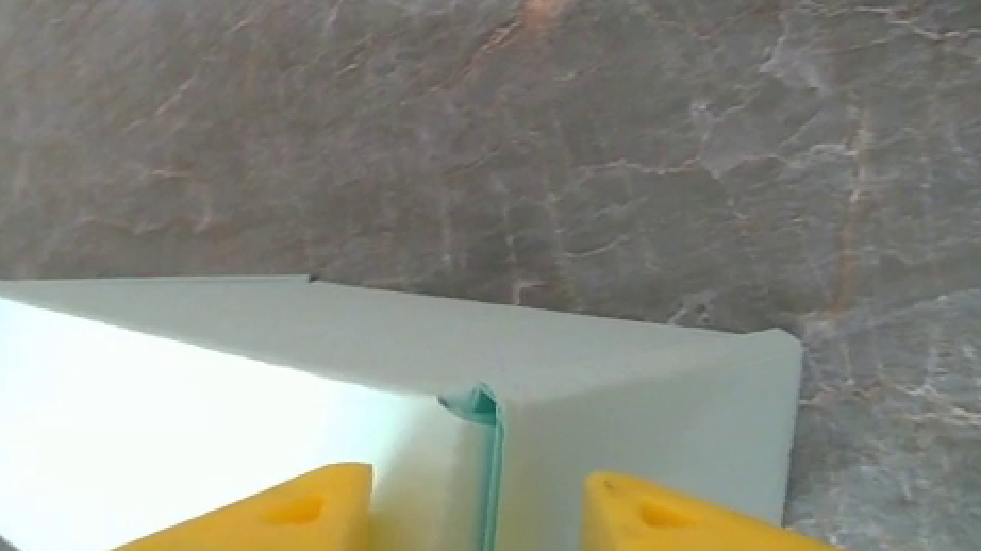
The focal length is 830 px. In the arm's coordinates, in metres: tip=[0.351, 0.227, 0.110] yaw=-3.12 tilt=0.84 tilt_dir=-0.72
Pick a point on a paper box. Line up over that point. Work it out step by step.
Paper box: at (126, 407)
Going straight down, the gripper lands at: (512, 502)
Gap right in the picture ≈ -0.074 m
Gap up in the picture ≈ 0.004 m
Picture right, in the arm's axes = (cos(yaw), sin(yaw)) = (cos(-3.12), sin(-3.12)) = (-1.000, -0.022)
Picture up, in the arm's axes = (-sin(yaw), cos(yaw)) = (0.022, -1.000)
Move = gap right · picture right + gap up · picture up = -0.074 · (-1.000, -0.022) + 0.004 · (0.022, -1.000) = (0.074, -0.002) m
New position = tip + move = (0.351, 0.227) + (0.074, -0.002) = (0.425, 0.225) m
Length of the move = √(0.074² + (-0.002)²) = 0.074 m
Lined up already (within 0.02 m)? 0.074 ≥ 0.02, so no
